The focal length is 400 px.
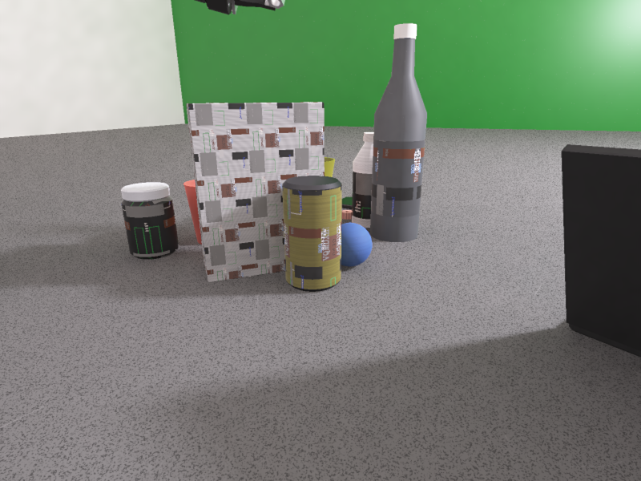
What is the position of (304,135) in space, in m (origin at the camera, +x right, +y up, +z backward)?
(-0.019, 0.121, -0.461)

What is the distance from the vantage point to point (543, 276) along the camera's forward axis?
1.593ft

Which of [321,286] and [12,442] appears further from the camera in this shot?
[321,286]

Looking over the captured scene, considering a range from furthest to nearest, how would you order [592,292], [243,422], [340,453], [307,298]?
[307,298]
[592,292]
[243,422]
[340,453]

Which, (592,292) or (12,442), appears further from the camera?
(592,292)

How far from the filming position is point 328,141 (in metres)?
2.131

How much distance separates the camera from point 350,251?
0.489 meters

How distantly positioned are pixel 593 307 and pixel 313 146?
32.0 cm

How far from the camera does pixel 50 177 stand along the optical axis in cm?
115.8

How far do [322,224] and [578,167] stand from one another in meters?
0.234

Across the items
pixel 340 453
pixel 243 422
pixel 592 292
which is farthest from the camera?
pixel 592 292

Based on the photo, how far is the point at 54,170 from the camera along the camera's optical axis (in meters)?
1.282

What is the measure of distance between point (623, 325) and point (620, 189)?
0.134 m

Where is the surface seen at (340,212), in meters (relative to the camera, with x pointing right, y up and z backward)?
(0.022, 0.031, -0.439)

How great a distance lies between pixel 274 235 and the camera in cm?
48.6

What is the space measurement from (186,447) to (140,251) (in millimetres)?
350

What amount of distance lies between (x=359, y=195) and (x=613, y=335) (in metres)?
0.408

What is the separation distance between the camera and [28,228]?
0.687m

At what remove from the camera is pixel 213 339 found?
363mm

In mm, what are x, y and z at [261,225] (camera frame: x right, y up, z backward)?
(-71, 18, -477)

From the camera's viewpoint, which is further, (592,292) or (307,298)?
(307,298)

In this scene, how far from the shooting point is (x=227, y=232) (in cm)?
46.5

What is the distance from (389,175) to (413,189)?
42 millimetres
